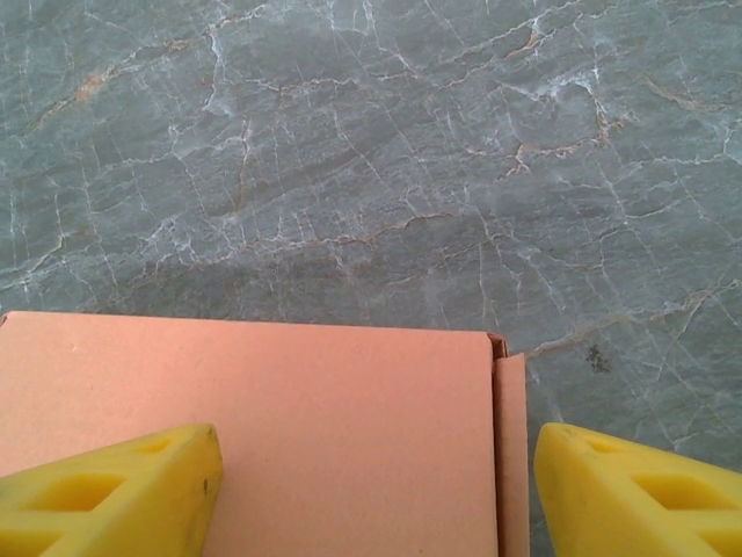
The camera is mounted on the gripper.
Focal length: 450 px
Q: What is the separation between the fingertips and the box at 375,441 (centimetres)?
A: about 0.6 cm
